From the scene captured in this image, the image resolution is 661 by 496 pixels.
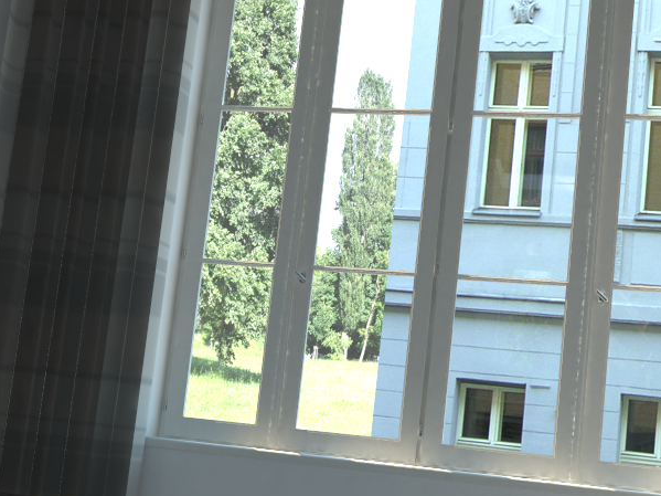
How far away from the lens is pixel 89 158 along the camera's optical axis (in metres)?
3.77

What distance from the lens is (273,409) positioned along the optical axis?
11.6ft

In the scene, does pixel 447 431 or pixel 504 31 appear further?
pixel 504 31

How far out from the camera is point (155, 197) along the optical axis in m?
3.70

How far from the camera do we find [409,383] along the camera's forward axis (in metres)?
3.44

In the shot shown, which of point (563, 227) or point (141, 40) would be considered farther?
point (141, 40)

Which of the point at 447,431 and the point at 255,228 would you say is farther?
the point at 255,228

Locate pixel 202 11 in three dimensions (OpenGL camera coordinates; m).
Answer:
(-0.49, 0.91, -3.87)

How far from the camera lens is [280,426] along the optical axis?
352 cm

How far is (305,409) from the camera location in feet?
11.5

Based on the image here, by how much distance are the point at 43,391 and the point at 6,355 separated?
23cm

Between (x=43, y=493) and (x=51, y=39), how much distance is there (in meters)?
1.75

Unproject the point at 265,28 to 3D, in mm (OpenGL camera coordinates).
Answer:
(-253, 848, -3884)

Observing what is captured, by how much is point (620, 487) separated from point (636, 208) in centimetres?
96

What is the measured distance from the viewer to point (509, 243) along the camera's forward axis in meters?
3.47

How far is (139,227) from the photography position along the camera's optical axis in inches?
141

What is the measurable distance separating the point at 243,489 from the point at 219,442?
0.82 feet

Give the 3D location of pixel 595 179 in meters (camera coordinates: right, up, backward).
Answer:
(0.92, 0.24, -3.44)

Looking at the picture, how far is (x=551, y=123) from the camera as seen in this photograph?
11.6 ft

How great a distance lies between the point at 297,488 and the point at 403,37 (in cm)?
171

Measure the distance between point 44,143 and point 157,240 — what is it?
63cm
